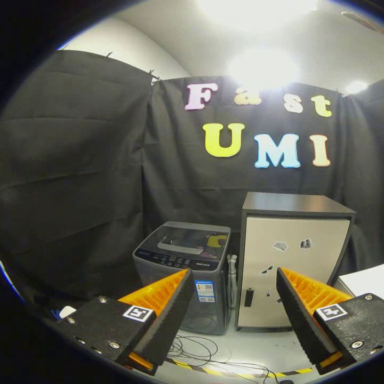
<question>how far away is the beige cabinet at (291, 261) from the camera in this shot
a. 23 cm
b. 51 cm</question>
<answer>b.</answer>
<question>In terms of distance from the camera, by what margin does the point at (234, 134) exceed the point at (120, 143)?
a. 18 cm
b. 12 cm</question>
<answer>a.</answer>
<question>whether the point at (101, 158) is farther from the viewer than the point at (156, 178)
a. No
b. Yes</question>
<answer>a.</answer>
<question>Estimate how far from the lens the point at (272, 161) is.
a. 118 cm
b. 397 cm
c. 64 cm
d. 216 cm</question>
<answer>a.</answer>
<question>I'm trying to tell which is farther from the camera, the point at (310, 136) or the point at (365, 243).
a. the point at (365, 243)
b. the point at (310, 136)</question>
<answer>b.</answer>
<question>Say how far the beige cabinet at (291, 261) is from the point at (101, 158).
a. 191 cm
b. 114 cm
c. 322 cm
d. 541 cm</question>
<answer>b.</answer>
